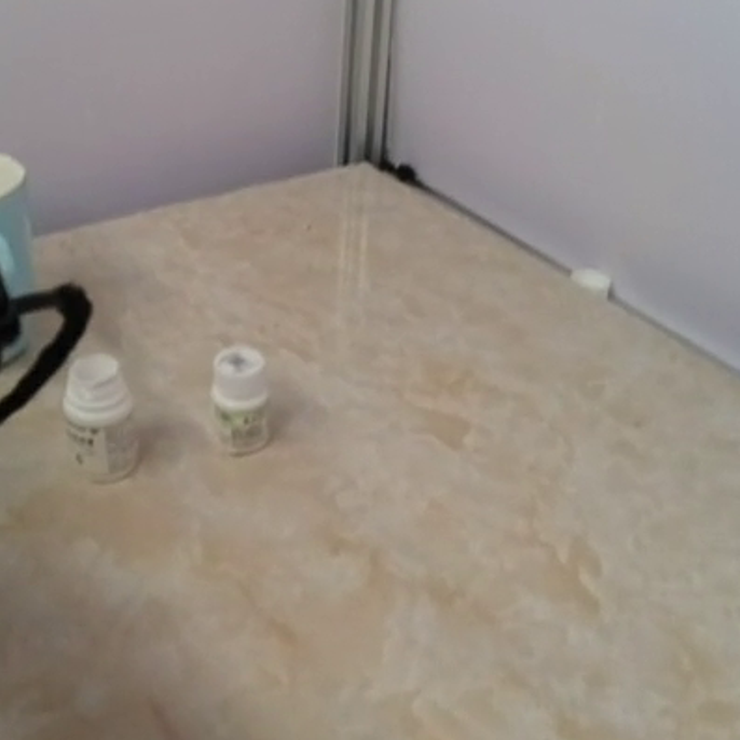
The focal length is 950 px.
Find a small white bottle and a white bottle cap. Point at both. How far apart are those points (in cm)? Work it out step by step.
Small white bottle: at (99, 407), depth: about 44.4 cm
White bottle cap: at (239, 366), depth: about 46.9 cm
Difference across the image: about 6.8 cm
Depth difference = 46.9 - 44.4 = 2.5 cm
Distance = sqrt(difference across the image^2 + depth difference^2) = sqrt(6.8^2 + 2.5^2) = 7.2 cm
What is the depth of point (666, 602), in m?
0.40
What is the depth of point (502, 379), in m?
0.55
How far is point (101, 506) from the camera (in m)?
0.45
